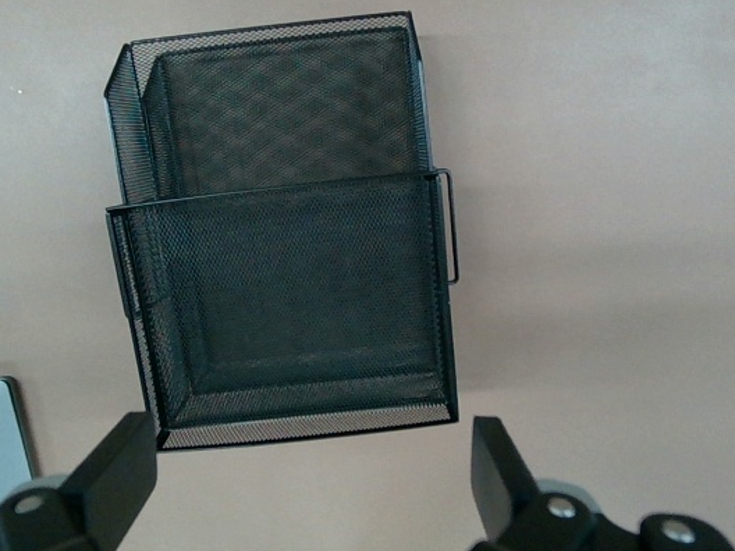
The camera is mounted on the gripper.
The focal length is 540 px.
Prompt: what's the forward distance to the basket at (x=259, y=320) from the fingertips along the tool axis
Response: The basket at (x=259, y=320): 39.5 centimeters.

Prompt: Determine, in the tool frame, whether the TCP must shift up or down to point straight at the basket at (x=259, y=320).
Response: The gripper should go down.

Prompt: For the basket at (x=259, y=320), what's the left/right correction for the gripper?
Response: About 8.5 centimeters left, I think.

